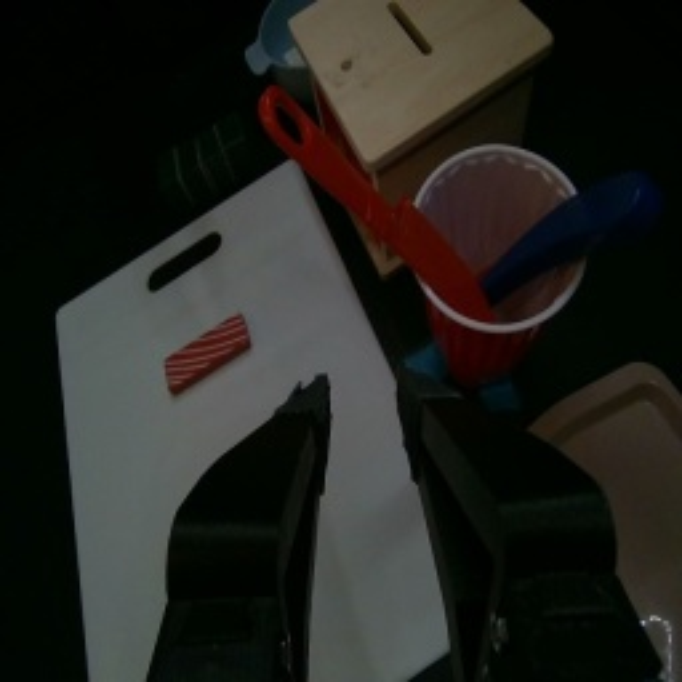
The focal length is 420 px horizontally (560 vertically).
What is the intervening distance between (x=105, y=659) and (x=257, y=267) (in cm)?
26.6

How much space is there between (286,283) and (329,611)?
21.3 centimetres

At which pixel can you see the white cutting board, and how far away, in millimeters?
(158,494), 342 millimeters

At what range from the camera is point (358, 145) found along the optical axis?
0.295m

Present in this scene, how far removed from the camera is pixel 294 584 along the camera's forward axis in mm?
103

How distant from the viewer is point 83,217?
0.491m

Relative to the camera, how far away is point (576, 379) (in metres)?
0.313

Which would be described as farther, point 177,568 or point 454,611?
point 454,611

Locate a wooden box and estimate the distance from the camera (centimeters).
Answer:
(427, 81), 30.2 centimeters

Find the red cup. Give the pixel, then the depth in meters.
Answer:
(491,241), 0.308 meters

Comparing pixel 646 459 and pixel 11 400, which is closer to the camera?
pixel 646 459

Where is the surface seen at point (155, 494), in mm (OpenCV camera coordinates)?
(-154, 96, 343)

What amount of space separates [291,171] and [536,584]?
0.414 metres

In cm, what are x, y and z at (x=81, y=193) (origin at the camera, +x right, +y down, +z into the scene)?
(-32.2, -13.4, 50.9)

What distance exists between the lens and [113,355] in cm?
40.4

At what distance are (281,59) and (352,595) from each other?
0.432 metres

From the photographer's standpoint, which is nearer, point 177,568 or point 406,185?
point 177,568

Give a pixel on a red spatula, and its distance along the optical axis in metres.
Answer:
(334, 166), 0.202 metres

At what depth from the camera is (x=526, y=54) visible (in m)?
0.293

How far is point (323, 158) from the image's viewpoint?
19.9cm

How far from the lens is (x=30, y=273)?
0.474m

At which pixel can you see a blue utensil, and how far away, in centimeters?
(571, 227), 20.9 centimeters
